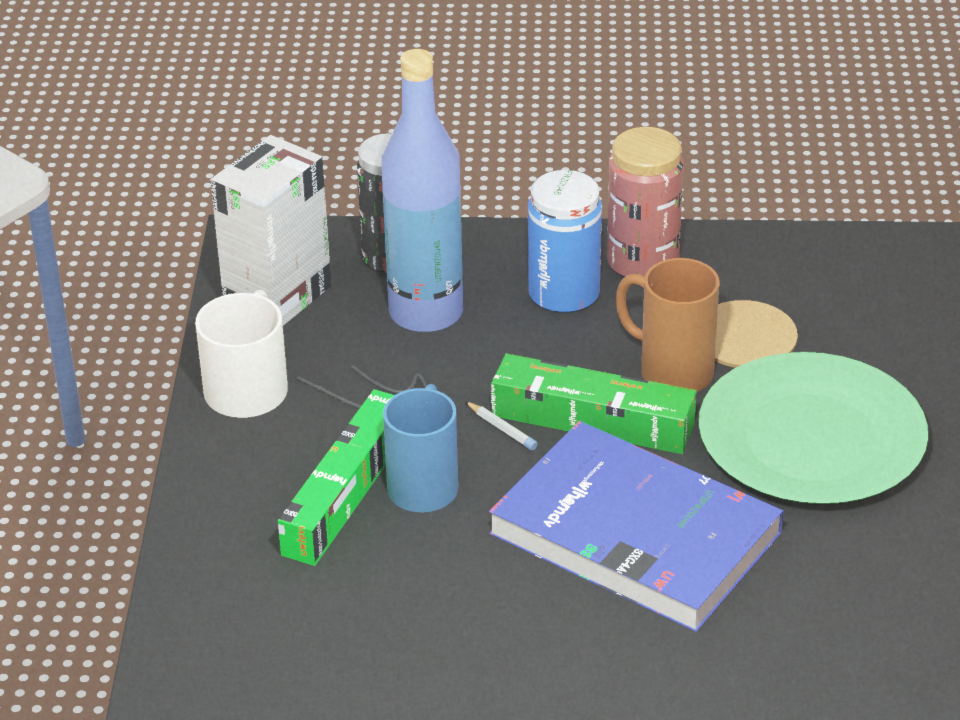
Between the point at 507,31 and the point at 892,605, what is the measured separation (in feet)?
7.750

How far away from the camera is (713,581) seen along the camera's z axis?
214.7cm

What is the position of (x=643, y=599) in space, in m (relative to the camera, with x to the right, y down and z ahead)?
(0.144, 0.211, 2.161)

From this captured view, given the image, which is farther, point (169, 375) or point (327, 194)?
point (327, 194)

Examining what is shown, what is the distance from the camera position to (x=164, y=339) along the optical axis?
3.712 meters

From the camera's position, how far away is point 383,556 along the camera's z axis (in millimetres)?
2218

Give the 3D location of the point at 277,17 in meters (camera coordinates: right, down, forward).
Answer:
(-0.364, -0.616, 4.408)

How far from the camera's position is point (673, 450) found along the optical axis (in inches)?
91.20

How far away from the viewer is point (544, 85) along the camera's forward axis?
422.7 cm

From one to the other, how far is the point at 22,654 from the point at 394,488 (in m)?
1.124

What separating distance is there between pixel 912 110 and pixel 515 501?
2118 millimetres

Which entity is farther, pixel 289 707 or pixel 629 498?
pixel 629 498

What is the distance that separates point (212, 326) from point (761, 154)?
1.857 meters

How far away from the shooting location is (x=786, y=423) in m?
2.342

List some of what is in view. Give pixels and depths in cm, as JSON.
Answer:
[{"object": "mug", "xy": [242, 354], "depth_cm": 231.7}]

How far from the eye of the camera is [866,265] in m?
2.535

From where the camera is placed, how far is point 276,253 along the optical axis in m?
2.413

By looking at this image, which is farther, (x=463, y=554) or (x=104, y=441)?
(x=104, y=441)
